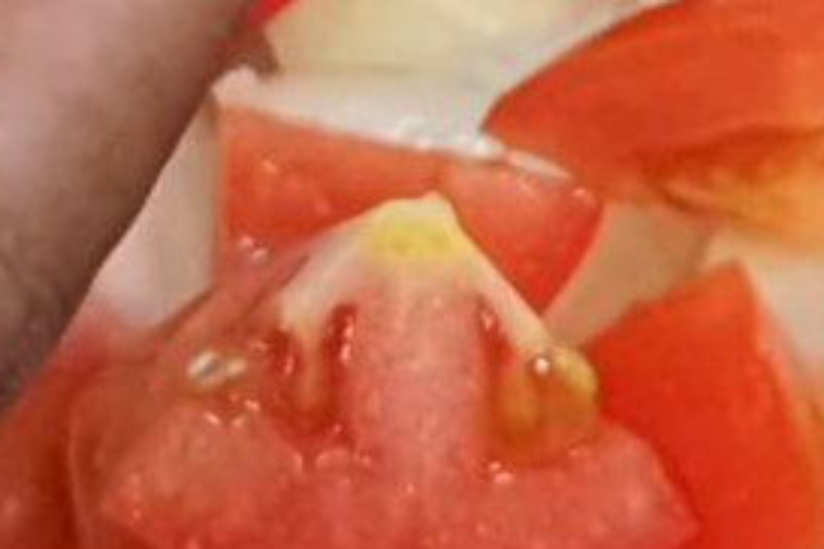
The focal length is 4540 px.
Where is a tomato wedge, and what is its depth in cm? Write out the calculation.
Position in the image: (384, 438)
Edge pixels: (143, 402), (674, 493)
Size in the image = √((674 - 143)² + (493 - 402)²) = 539 px
Real size ≈ 4.0 cm
Depth = focal length × real size / size in the image = 4540 × 4.0 / 539 = 33.7 cm
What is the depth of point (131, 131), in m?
0.313
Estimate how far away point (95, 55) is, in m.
0.311
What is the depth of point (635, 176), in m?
0.366
